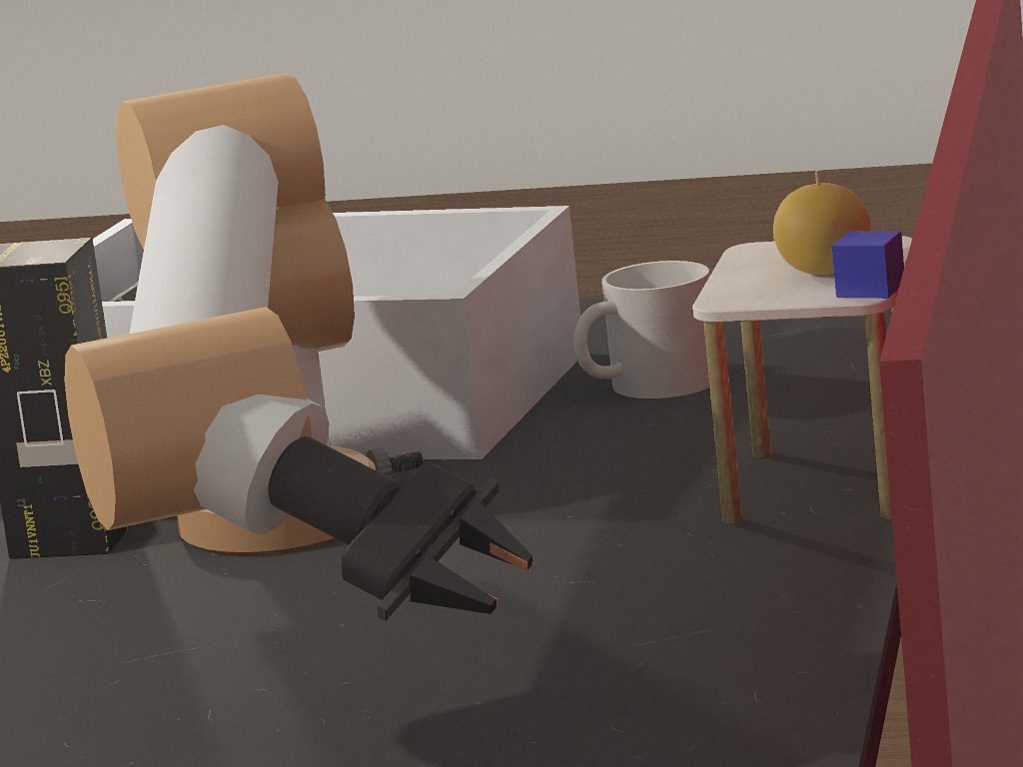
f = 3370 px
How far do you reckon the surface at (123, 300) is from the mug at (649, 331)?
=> Close to 0.4 m.
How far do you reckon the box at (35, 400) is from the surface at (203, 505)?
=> Close to 0.4 m.
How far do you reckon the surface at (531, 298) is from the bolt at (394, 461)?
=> Close to 0.2 m.
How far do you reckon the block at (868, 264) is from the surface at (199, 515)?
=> Close to 0.5 m.
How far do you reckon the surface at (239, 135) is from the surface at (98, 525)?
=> Close to 0.3 m.
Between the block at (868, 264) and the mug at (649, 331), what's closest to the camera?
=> The block is in front.
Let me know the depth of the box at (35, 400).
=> Estimated at 2.3 m.
